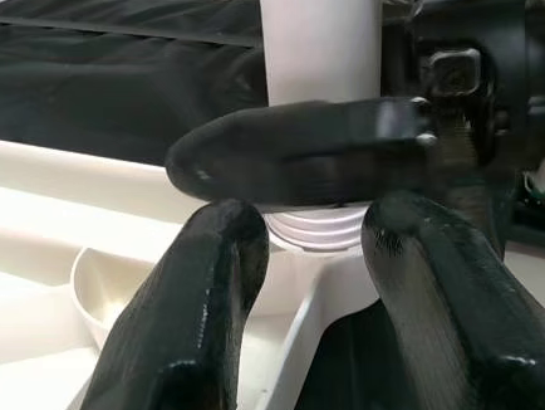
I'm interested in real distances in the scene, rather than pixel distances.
Point (455, 291) lies at a distance from point (440, 321) of about 0.004 m.
The camera's distance to point (455, 291) comes out to 0.065 m.
Between point (137, 179) and point (222, 210), the greater distance from the camera belongs to point (137, 179).
Between point (33, 161) and point (440, 321), the object deeper in the scene is point (33, 161).
The distance separating point (367, 128) and point (423, 38) is roughly 0.028 m.
Looking through the camera, point (423, 38) is about 0.123 m away.
